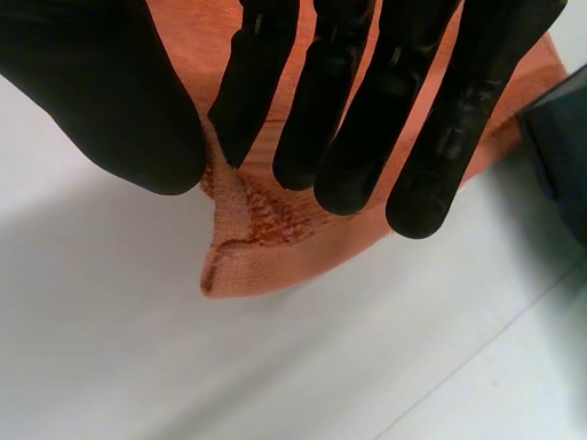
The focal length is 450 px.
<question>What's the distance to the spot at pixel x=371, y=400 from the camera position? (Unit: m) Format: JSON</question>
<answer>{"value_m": 0.246}</answer>
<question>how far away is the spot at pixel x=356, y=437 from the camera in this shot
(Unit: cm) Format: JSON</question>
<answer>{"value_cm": 23.9}</answer>
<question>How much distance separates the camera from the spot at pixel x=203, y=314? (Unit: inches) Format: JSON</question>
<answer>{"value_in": 8.4}</answer>
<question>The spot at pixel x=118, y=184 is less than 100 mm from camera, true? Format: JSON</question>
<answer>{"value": false}</answer>
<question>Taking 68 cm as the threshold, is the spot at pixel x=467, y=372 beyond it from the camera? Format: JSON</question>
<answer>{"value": false}</answer>
